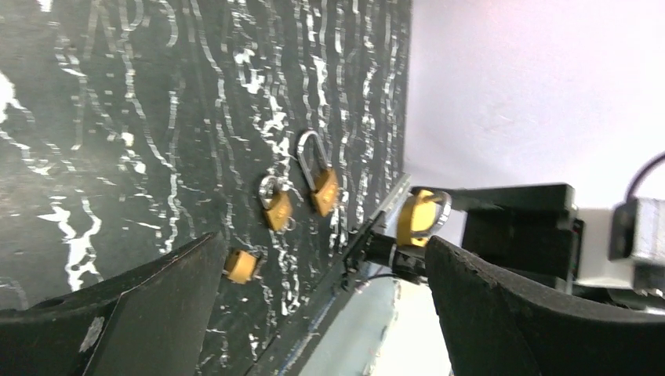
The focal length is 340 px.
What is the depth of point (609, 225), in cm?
25.2
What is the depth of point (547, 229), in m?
0.27
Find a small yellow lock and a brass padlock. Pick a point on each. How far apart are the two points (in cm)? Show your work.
Small yellow lock: at (421, 221), depth ~ 28.7 cm
Brass padlock: at (324, 188), depth ~ 46.0 cm
Gap in the image plane ~ 8.8 cm
Depth gap = 46.0 - 28.7 = 17.3 cm
Straight-line distance = sqrt(gap in the image plane**2 + depth gap**2) = sqrt(8.8**2 + 17.3**2) = 19.4 cm
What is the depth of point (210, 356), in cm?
33.8
